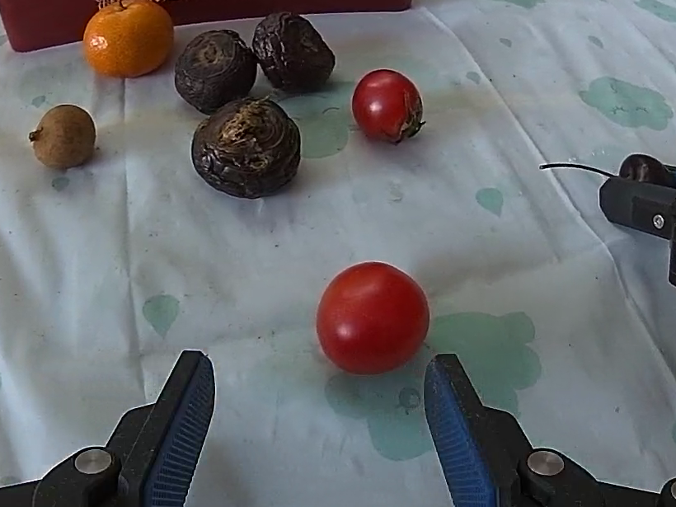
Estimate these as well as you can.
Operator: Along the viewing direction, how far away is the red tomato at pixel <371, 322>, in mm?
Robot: About 128 millimetres
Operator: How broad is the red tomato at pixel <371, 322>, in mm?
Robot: About 30 millimetres
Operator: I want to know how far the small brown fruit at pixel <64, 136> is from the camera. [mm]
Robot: About 169 millimetres
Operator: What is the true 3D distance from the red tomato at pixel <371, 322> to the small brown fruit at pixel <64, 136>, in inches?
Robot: About 5.1 inches
